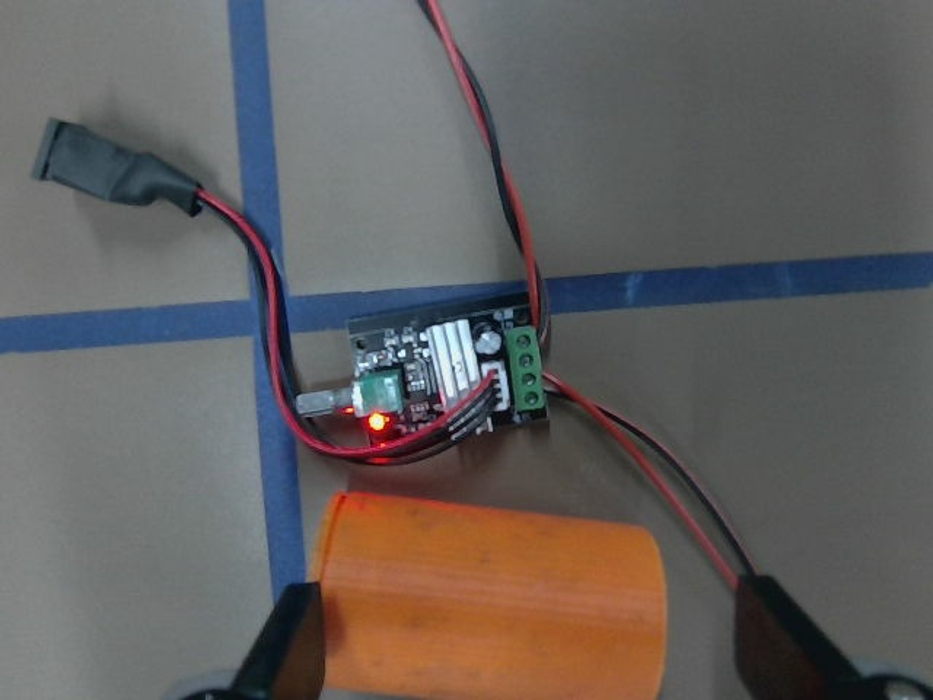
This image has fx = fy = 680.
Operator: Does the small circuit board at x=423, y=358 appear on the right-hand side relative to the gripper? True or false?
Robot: false
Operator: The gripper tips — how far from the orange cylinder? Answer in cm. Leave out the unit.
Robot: 2.0
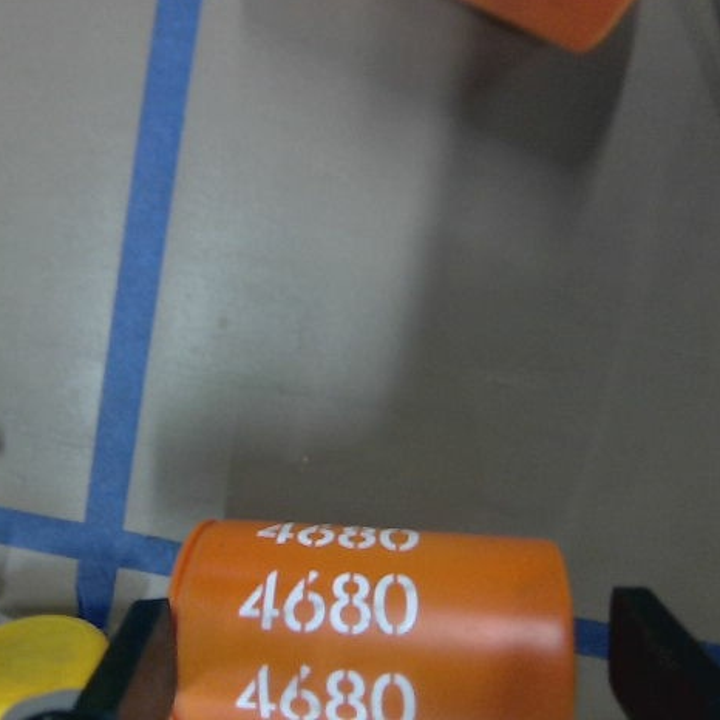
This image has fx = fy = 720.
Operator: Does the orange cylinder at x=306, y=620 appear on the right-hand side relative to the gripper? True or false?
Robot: false
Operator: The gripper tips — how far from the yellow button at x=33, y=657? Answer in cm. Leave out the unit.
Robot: 8.3
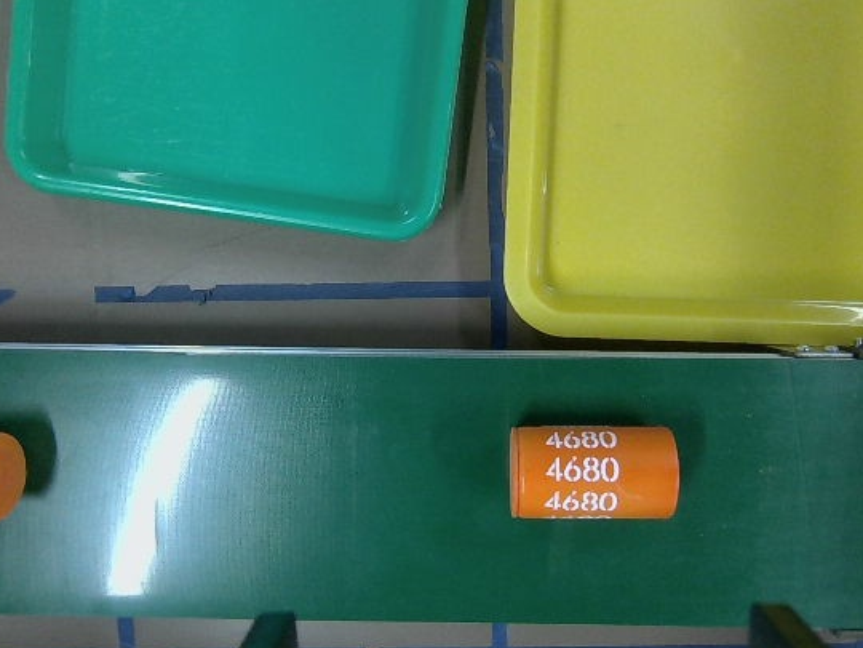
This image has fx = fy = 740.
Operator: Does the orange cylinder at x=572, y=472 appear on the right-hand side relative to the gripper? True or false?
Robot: true
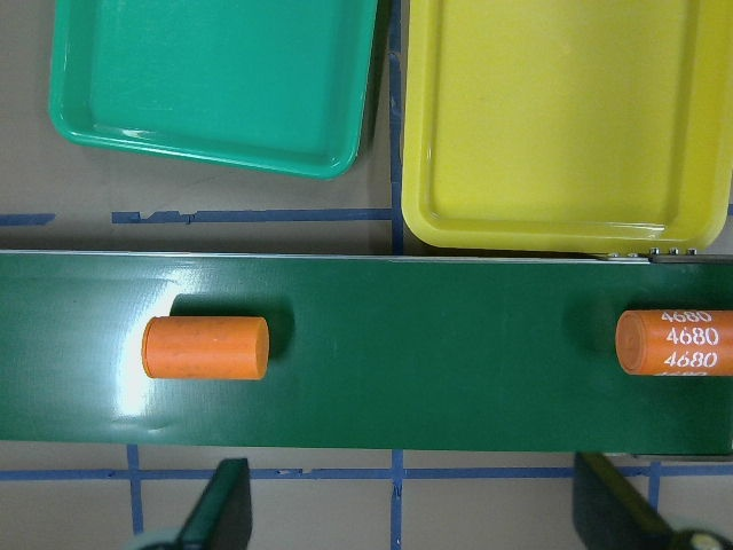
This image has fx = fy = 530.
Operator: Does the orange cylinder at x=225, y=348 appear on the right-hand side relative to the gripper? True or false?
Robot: false
